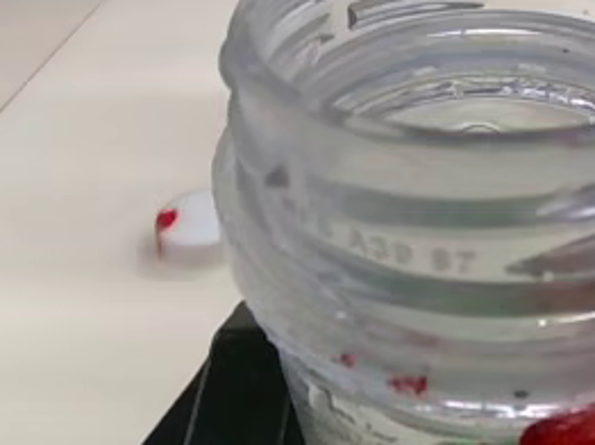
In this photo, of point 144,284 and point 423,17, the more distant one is point 144,284.
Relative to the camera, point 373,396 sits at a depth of 6.0 cm.
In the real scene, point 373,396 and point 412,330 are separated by 0.6 cm, point to point.
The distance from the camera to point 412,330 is 5.8 cm.
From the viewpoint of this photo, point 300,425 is 6.8 cm away.
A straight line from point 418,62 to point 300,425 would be 3.1 cm long.
